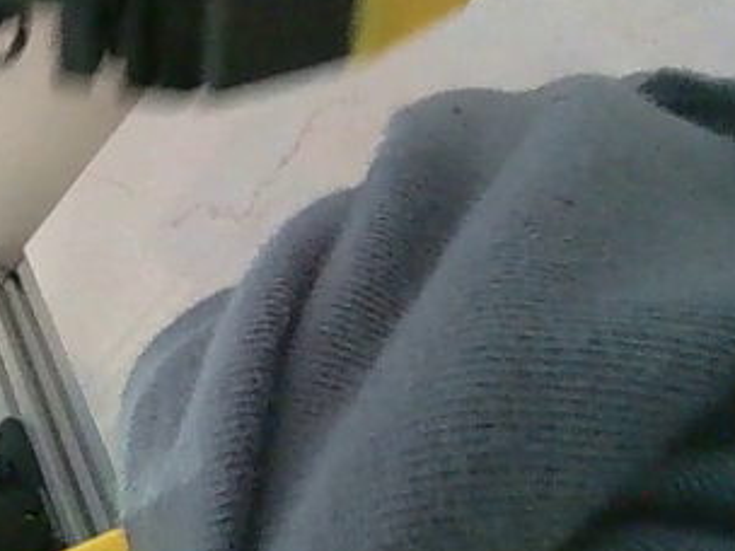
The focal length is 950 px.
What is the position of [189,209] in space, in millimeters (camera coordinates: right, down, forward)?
(-114, -43, 597)

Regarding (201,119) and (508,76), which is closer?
(508,76)

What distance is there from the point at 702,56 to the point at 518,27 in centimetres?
10.2

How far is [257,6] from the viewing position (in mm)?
205

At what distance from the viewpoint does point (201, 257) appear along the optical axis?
1.860ft

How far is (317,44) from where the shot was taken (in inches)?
8.30

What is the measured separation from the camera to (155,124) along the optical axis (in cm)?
67.4

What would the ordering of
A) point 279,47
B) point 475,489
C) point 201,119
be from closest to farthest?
point 475,489
point 279,47
point 201,119

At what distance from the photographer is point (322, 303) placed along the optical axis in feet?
0.253

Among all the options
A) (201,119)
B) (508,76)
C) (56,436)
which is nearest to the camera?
(508,76)

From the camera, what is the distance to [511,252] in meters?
0.074

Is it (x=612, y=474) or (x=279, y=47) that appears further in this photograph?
(x=279, y=47)

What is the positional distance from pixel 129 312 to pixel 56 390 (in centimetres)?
7.7

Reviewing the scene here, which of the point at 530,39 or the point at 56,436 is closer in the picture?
the point at 530,39

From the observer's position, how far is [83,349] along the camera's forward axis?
0.602m

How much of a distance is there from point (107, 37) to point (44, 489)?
1.371ft

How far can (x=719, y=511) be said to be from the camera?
0.071 metres

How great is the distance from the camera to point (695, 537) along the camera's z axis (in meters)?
0.070

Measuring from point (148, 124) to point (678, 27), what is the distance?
1.261 feet

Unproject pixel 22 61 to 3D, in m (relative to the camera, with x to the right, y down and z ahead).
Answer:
(-0.266, -0.166, 0.700)

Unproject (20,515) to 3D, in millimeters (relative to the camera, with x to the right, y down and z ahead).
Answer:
(-200, 140, 530)

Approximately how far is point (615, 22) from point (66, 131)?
1.517ft

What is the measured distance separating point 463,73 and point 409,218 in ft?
1.410
